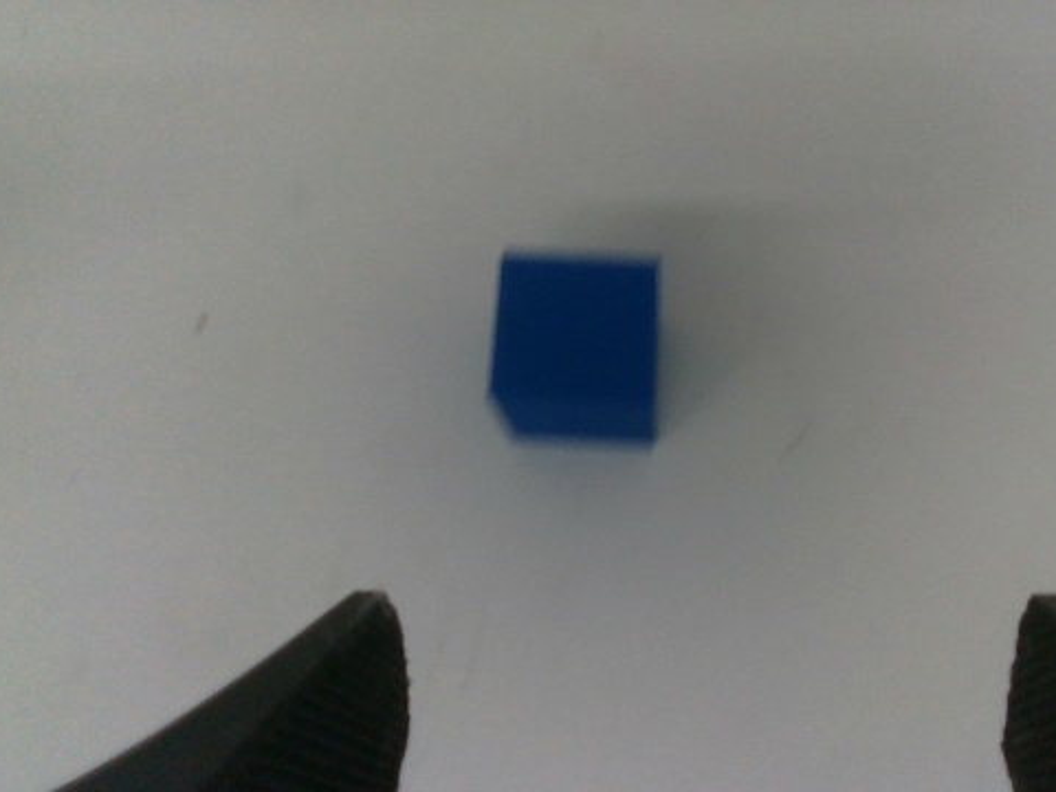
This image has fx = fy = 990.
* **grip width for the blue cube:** 0.05 m
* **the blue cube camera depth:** 0.30 m
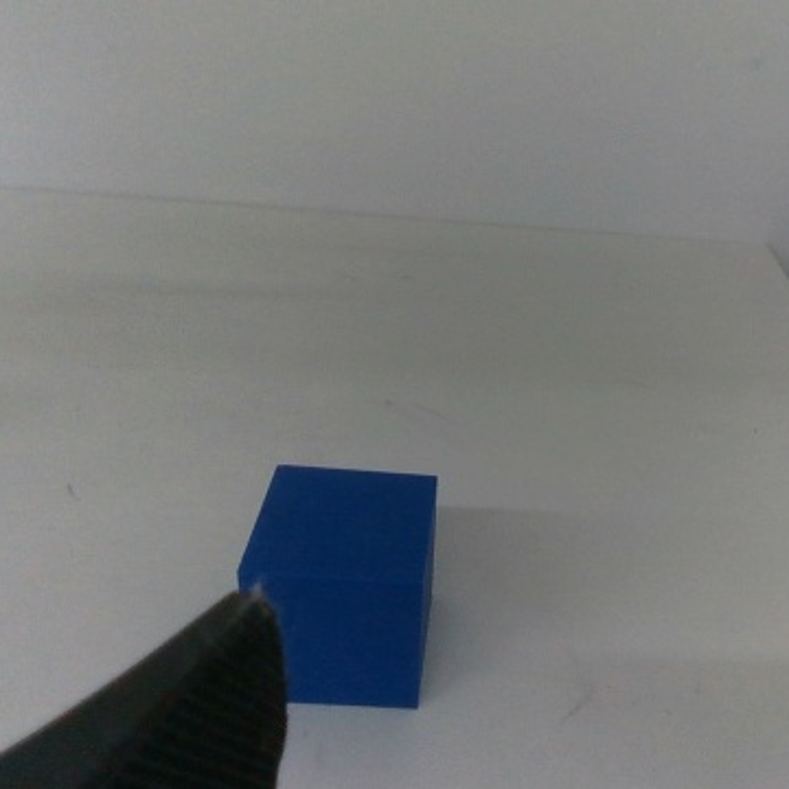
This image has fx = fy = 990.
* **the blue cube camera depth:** 0.27 m
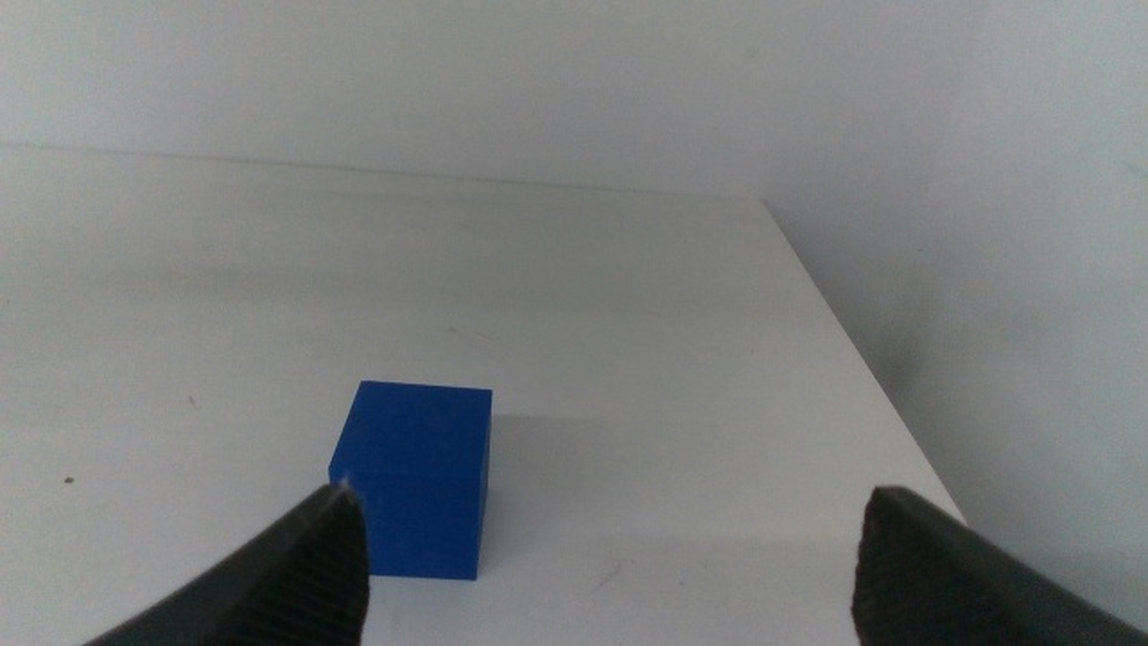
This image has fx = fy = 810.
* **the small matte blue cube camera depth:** 0.27 m
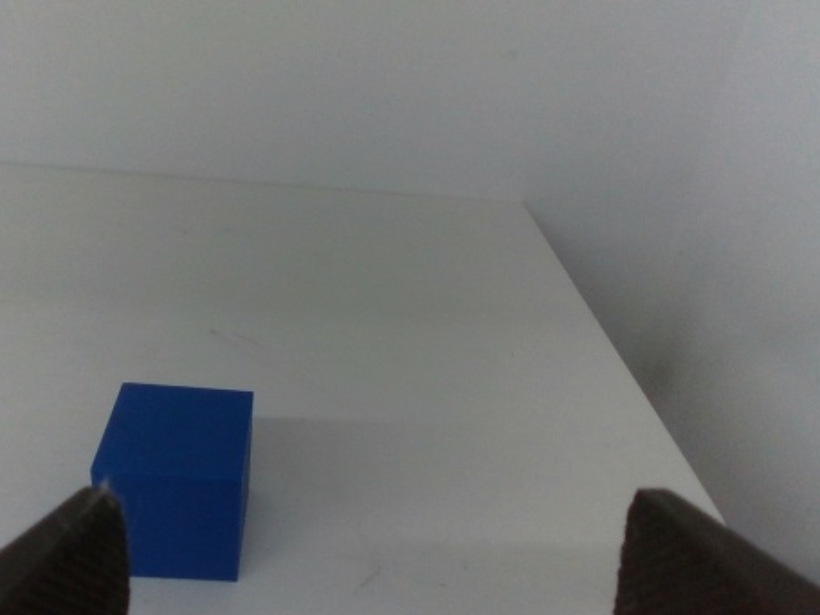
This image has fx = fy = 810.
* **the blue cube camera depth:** 0.27 m
